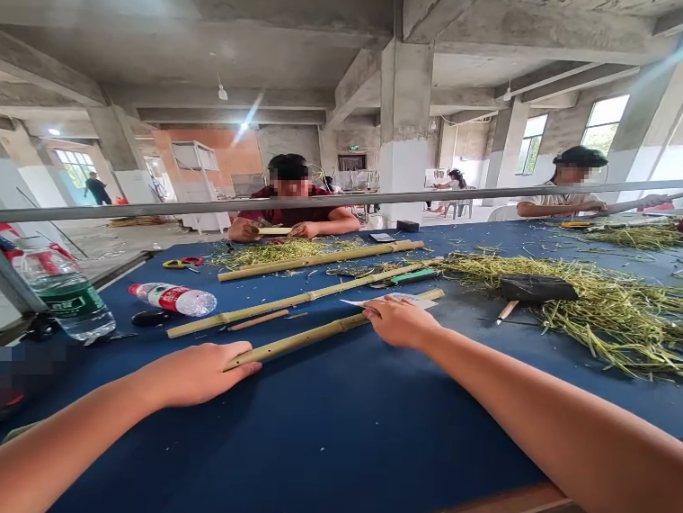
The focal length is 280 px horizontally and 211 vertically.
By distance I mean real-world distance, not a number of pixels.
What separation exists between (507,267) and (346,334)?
0.49 m

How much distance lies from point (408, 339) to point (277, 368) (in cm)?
18.8

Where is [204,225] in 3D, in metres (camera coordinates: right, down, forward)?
(-2.540, -0.745, 5.453)

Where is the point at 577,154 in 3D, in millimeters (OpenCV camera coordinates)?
(1341, -768, 1610)

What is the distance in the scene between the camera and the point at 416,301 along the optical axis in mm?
518

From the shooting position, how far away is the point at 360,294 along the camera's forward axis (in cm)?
61.4

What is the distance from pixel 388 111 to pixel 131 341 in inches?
161.95

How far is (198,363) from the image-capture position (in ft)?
1.05

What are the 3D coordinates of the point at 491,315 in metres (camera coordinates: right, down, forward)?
(0.273, 0.143, 0.493)

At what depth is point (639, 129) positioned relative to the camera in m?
4.43

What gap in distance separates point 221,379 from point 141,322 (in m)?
0.31

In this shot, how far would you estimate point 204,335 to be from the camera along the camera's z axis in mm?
490

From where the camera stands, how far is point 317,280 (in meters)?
0.72

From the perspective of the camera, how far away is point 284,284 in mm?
702

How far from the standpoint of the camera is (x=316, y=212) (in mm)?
1504

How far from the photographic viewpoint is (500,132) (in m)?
7.60

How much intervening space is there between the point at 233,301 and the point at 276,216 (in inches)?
34.60

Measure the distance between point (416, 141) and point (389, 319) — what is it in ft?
13.76
